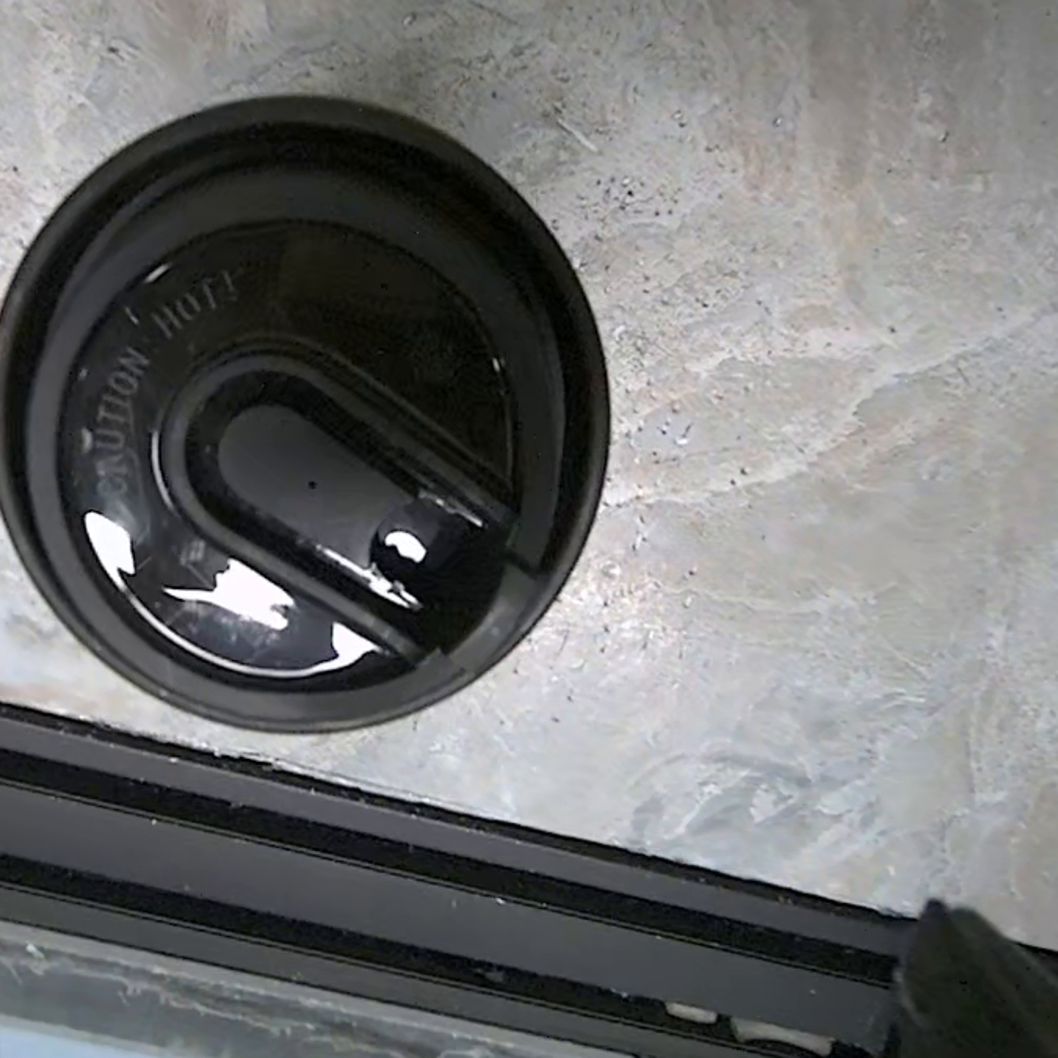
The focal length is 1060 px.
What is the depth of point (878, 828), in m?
0.301
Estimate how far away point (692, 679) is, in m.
0.288
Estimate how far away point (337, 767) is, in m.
0.289
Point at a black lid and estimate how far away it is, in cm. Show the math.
Pixel: (297, 413)
Endpoints: (297, 97), (297, 734)
Size in pixels = 734 - 97 = 637 px
Physical size: about 8.6 cm
Depth = focal length * physical size / size in pixels = 1060 * 8.6 / 637 = 14.3 cm
